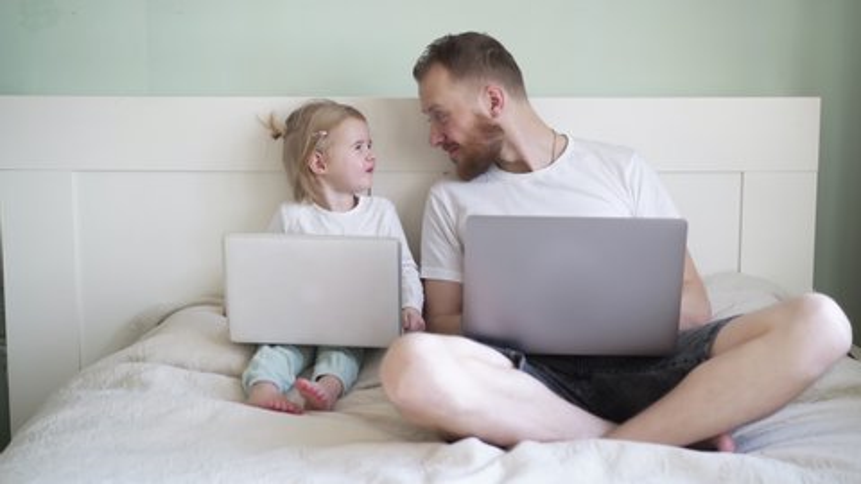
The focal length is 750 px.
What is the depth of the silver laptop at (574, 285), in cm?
94.3
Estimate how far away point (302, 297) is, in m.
1.15
